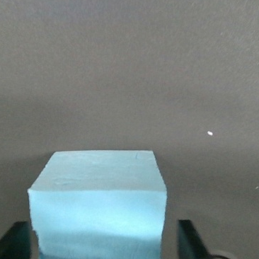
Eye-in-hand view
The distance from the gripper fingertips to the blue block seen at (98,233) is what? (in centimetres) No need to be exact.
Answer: 5 centimetres
